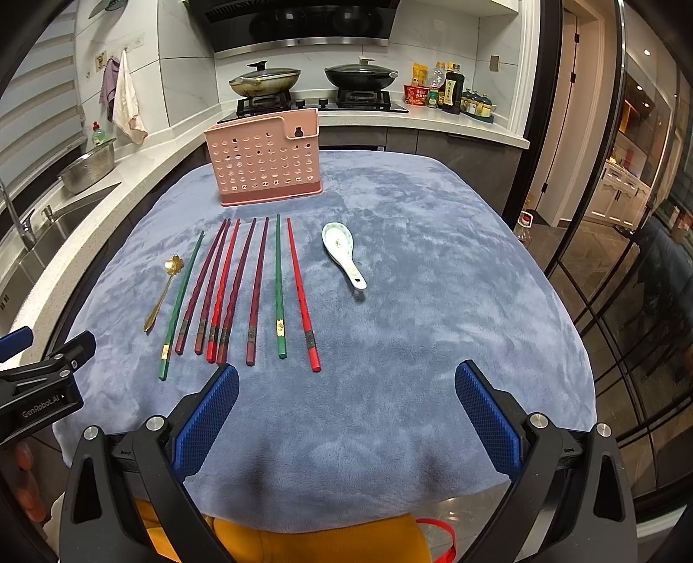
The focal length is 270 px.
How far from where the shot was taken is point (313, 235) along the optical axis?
349 millimetres

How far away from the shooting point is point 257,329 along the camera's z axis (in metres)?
0.249

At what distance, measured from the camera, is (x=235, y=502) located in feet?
0.449

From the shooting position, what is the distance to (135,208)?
460 millimetres

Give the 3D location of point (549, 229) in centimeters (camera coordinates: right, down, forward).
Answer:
(179.6, -55.0, 185.1)

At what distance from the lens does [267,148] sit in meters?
0.364

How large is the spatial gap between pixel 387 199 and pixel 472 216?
0.460ft

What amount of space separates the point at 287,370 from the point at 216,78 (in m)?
1.580

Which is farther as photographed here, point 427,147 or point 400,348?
point 427,147

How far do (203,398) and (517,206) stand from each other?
1443 mm

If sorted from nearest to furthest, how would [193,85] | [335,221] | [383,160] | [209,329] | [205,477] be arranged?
[205,477], [209,329], [335,221], [383,160], [193,85]

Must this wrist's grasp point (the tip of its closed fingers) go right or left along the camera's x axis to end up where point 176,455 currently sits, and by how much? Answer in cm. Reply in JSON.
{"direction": "left", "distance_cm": 5.0}

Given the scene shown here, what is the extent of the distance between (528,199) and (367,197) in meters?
2.367

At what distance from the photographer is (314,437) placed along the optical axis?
17.9cm

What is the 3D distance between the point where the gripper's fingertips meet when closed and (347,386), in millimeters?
92

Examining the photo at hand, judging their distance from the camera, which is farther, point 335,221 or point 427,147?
point 427,147

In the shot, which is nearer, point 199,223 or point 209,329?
point 209,329

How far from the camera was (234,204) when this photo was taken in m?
0.427

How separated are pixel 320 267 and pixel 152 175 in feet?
1.876

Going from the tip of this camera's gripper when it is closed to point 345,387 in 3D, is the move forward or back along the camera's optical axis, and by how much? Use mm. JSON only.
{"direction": "forward", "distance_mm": 80}

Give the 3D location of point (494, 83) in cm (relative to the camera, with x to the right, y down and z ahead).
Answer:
(74.9, -106.5, 90.8)

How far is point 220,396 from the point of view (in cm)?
8.9

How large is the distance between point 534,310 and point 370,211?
265mm

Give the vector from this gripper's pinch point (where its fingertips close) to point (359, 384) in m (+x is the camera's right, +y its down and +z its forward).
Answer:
(0.008, 0.040, 0.082)

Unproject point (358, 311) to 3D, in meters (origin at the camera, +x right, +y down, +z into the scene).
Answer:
(0.011, 0.020, 0.265)

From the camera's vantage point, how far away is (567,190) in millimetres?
1613

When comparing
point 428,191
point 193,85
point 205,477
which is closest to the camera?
point 205,477
